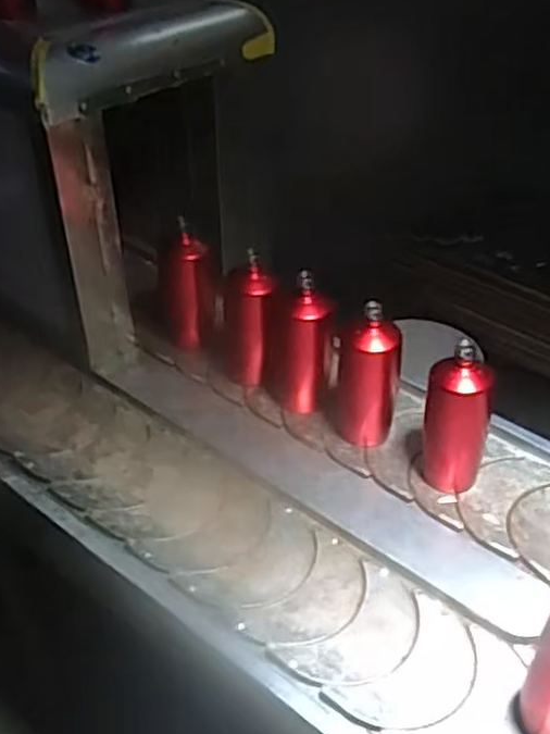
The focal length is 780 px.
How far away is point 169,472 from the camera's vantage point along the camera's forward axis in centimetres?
103.2

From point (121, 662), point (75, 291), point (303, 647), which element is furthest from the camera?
point (121, 662)

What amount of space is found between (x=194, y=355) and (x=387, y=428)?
1.130 feet

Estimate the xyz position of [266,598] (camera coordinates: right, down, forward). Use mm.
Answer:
(-9, 261, 862)

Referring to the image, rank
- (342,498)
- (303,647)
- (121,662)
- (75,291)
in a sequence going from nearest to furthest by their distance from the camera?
1. (303,647)
2. (342,498)
3. (75,291)
4. (121,662)

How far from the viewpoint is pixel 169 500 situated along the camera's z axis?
99.0 cm

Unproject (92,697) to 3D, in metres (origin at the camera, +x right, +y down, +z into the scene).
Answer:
(-0.332, 0.605, 1.407)

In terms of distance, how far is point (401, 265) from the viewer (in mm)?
2298

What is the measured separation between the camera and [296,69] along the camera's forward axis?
223.9 centimetres

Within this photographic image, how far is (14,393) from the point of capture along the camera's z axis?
116.3 centimetres

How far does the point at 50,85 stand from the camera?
38.27 inches

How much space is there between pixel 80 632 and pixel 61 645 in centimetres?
4.3

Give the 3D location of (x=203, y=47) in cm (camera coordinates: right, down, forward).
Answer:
(-9.3, -42.8, 111.9)

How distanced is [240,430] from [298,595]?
29.2 centimetres

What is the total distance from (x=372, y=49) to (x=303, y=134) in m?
0.30

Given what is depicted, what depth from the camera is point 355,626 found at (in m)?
0.83

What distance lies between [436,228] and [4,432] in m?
1.47

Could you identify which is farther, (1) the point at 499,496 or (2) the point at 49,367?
(2) the point at 49,367

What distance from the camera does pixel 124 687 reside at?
4.586ft

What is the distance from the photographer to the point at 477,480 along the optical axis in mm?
1004

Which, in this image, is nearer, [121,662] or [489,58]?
[121,662]

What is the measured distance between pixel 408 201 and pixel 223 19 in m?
1.21
